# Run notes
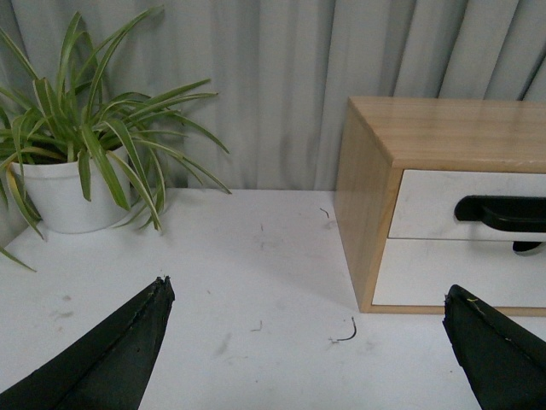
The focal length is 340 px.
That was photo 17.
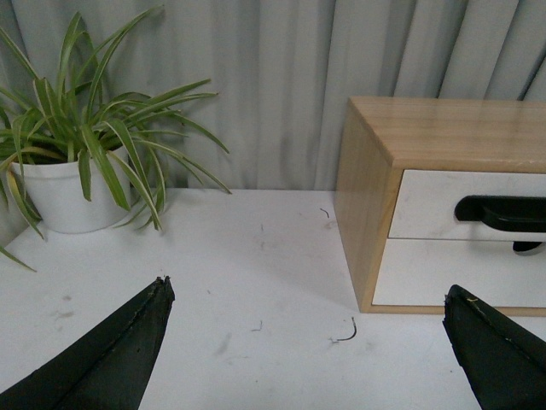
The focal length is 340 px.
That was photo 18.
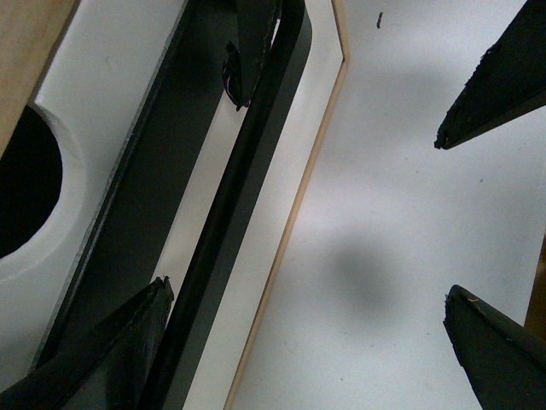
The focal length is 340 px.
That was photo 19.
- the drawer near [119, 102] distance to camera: 8.8 centimetres
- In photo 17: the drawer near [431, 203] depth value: 34.3 centimetres
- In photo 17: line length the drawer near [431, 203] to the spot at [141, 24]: 51.8 centimetres
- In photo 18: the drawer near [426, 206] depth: 34.5 centimetres
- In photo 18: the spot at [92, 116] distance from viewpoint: 58.6 centimetres
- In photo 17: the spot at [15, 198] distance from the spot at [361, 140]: 49.7 centimetres
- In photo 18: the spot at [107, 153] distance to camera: 49.5 centimetres
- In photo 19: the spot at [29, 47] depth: 6.7 centimetres
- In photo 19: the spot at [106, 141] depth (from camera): 8.8 centimetres
